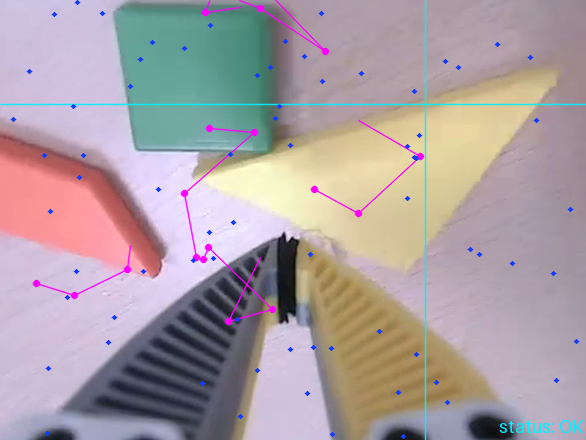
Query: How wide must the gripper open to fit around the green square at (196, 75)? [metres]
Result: Approx. 0.035 m.
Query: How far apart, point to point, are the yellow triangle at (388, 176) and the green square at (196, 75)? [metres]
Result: Approx. 0.056 m.
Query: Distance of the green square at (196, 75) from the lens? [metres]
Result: Approx. 0.125 m.
